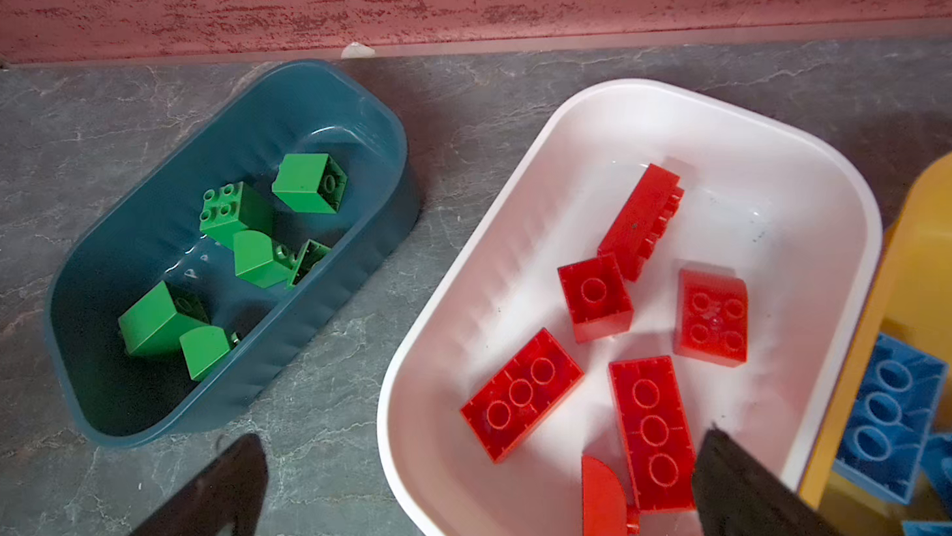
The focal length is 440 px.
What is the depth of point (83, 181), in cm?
43.5
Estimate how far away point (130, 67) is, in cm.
50.3
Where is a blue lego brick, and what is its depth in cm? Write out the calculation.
Pixel: (904, 380)
Edges: (868, 492), (916, 349)
Size in pixels = √((916 − 868)² + (492 − 349)²) = 151 px
True size ≈ 6.7 cm
Depth = focal length × true size ÷ size in pixels = 440 × 6.7 ÷ 151 = 19.5 cm
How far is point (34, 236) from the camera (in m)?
0.415
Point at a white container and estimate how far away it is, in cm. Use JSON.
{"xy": [778, 217], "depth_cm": 25.7}
